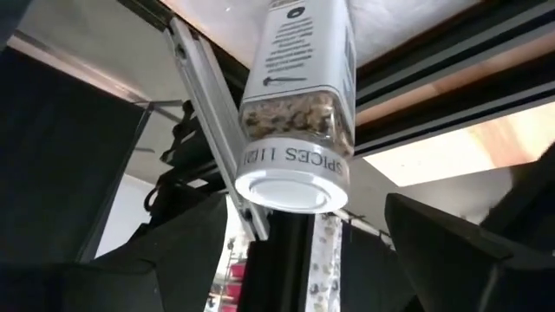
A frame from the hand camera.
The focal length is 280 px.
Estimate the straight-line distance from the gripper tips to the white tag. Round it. The gap is 7 cm.
